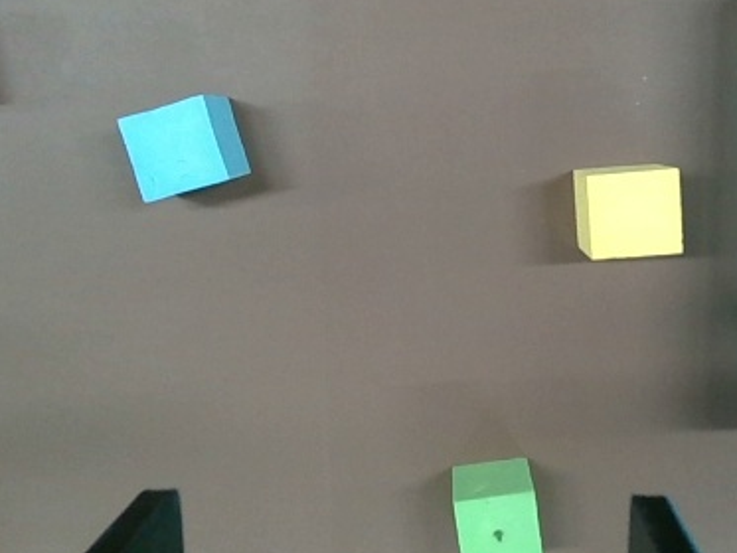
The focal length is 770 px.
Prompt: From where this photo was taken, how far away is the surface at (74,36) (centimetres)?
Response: 58.1 centimetres.

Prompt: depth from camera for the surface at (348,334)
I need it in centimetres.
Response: 60.5 centimetres.

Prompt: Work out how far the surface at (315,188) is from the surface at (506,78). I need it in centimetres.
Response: 16.6 centimetres.

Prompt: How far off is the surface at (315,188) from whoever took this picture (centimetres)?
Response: 58.5 centimetres.

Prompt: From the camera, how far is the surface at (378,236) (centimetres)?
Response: 58.7 centimetres.

